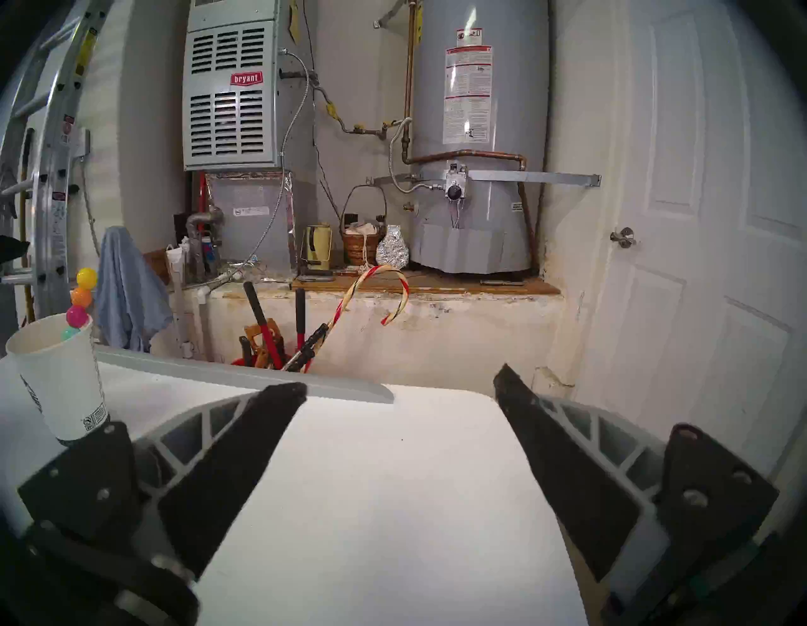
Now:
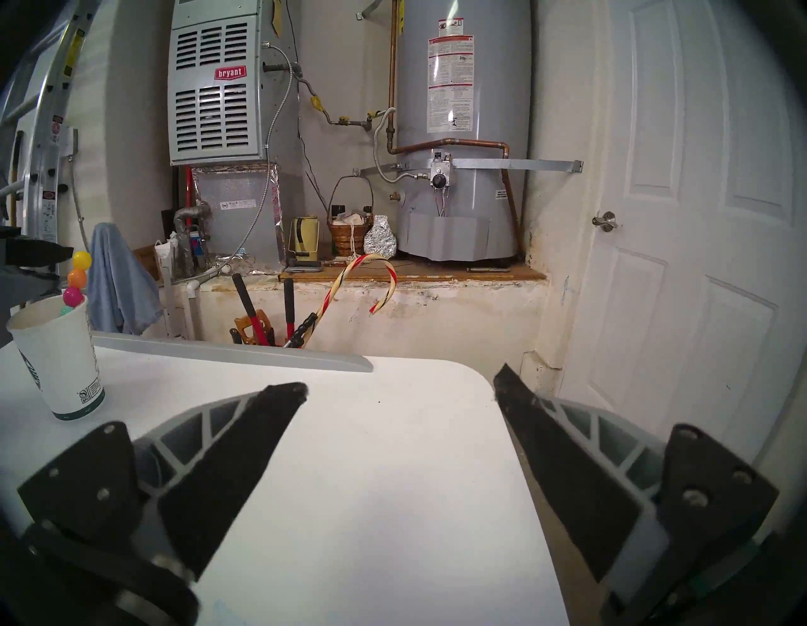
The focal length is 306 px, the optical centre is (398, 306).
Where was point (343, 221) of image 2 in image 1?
[356, 231]
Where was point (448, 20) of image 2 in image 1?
[466, 29]
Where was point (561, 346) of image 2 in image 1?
[575, 363]
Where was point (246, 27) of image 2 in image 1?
[263, 32]
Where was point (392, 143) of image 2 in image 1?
[407, 153]
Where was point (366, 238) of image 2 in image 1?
[378, 248]
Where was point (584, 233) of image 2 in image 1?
[600, 249]
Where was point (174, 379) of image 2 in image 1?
[180, 404]
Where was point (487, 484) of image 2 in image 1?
[522, 538]
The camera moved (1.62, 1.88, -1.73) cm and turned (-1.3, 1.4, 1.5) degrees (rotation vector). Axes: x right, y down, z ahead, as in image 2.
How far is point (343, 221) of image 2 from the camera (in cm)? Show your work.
In image 1: (356, 231)
Lens distortion: small
Without the rotation = (356, 231) rotated by (1.3, -1.4, -1.5) degrees = (346, 225)
Shift in y = 225 − 221 = 4 px, too small to triangulate
Depth by eye ≈ 141.9 cm
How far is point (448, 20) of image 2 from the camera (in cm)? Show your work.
In image 1: (466, 29)
Lens distortion: too large to triangulate
Depth by eye ≈ 103.2 cm
